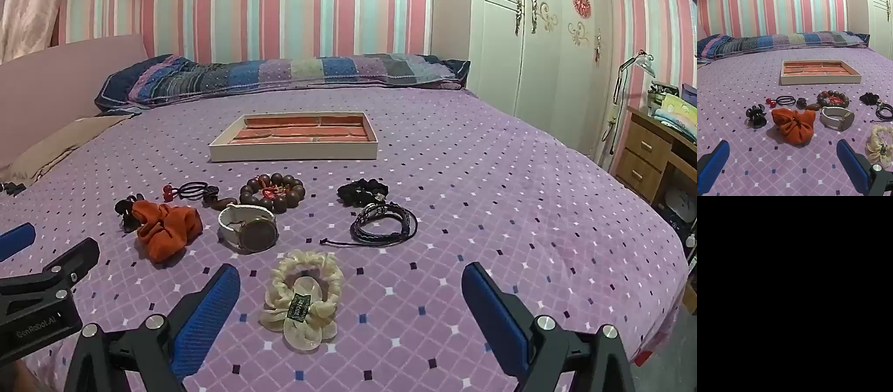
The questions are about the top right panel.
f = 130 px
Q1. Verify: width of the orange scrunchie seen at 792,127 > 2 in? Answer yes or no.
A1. yes

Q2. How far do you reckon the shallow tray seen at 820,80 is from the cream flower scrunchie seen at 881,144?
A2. I get 13 in.

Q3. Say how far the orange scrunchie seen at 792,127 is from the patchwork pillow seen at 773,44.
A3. Roughly 46 in.

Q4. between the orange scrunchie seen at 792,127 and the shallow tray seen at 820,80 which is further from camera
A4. Probably the shallow tray.

